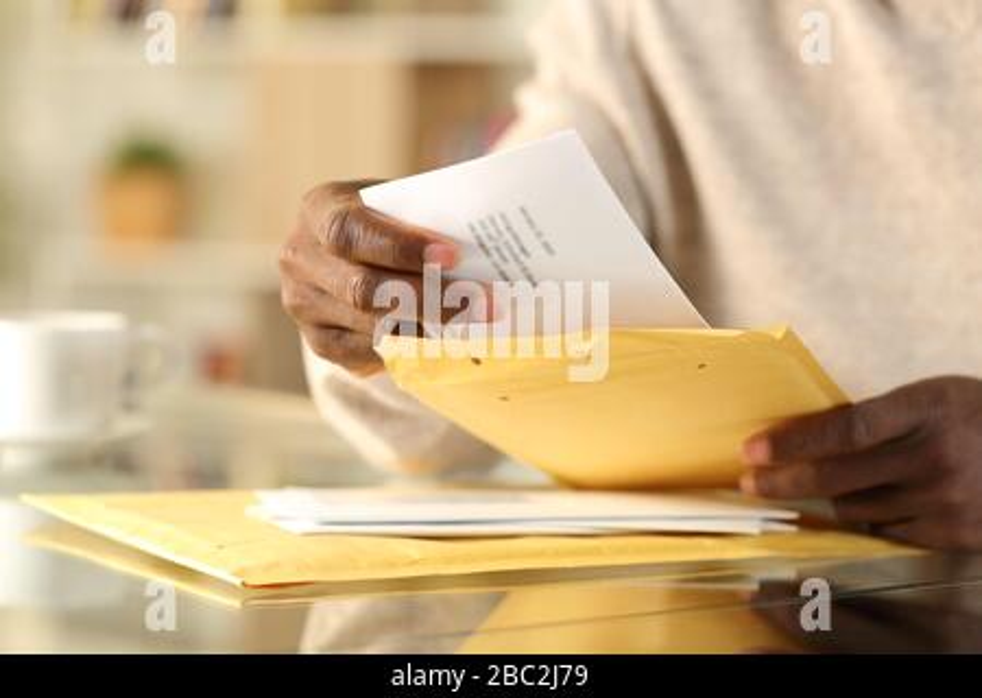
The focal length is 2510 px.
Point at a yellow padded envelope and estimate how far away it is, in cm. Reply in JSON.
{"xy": [378, 557], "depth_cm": 99.2}
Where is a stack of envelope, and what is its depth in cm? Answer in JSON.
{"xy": [507, 511], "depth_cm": 107.1}
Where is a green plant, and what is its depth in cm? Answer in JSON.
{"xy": [145, 155], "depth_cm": 359.6}
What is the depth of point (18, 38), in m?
3.808
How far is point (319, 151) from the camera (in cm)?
340.1
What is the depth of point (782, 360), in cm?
101.4
